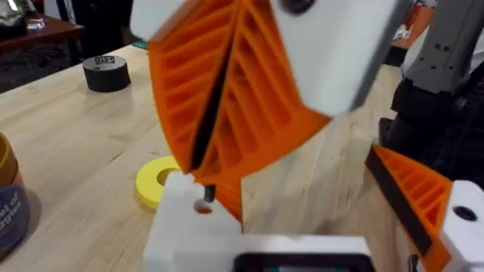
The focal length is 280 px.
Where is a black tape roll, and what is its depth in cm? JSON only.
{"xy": [107, 74], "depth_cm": 55.1}
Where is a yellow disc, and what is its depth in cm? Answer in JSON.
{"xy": [160, 166], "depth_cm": 38.4}
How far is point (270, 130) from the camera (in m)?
0.105
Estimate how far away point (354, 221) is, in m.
0.356
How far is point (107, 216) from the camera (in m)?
0.329
